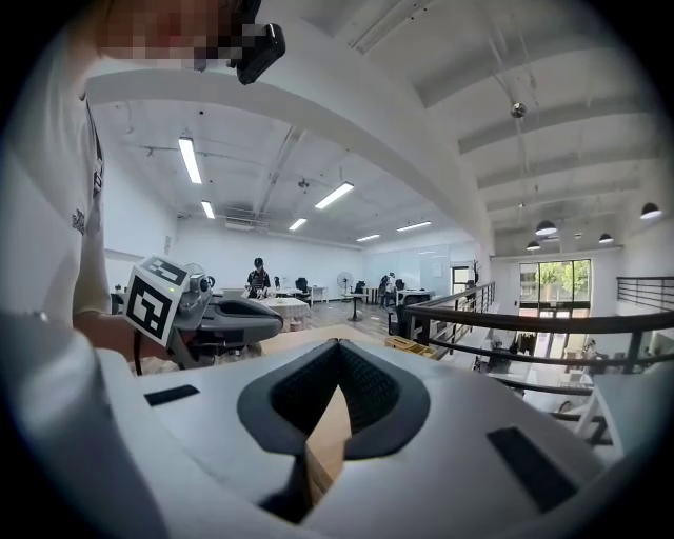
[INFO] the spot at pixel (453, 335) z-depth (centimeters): 195
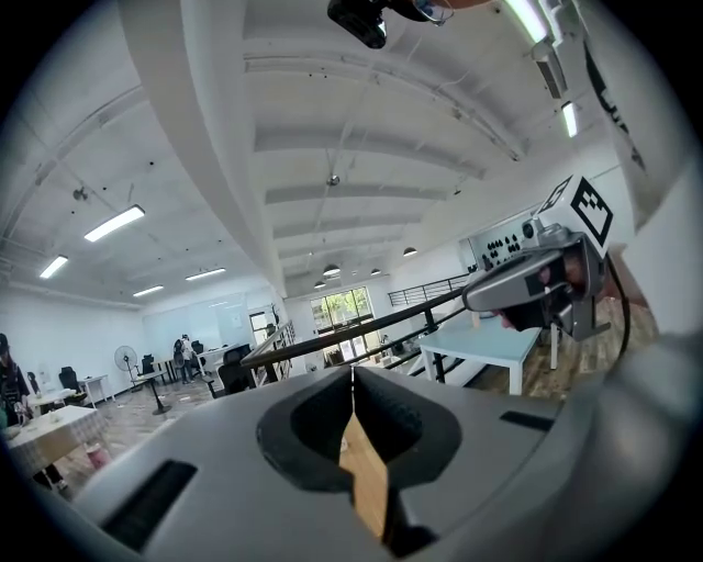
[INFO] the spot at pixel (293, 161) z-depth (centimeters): 256
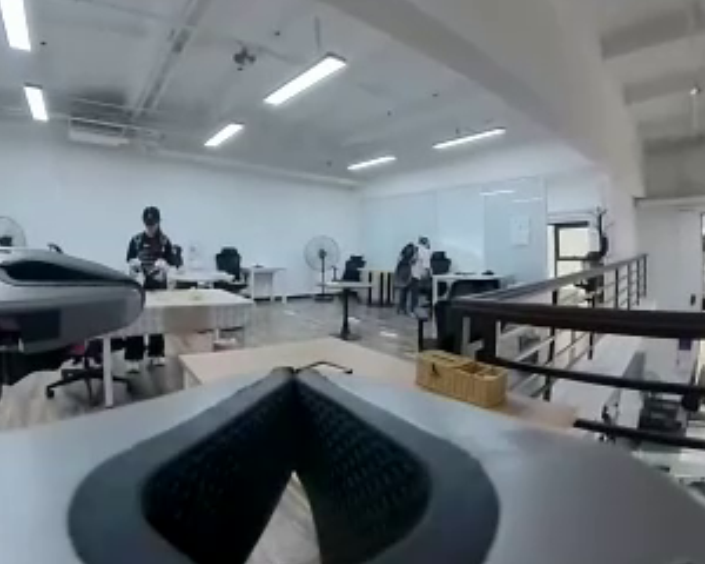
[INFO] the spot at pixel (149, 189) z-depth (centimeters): 557
